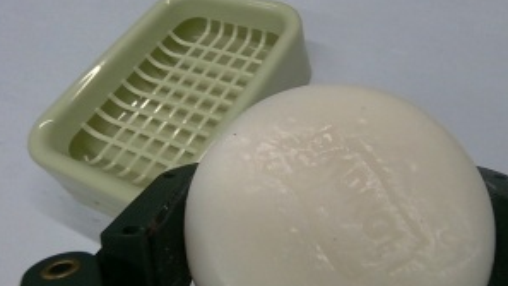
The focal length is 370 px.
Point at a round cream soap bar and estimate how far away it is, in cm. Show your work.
Pixel: (341, 238)
Opposite edges: (185, 232), (493, 232)
Apparent size = 493 - 185 = 308 px
Physical size ≈ 6.3 cm
Distance = focal length * physical size / apparent size = 370 * 6.3 / 308 = 7.6 cm
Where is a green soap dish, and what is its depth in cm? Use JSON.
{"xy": [209, 53], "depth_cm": 19.5}
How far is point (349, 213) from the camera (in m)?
0.073
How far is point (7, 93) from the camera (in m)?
0.222
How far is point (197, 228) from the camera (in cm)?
7.7
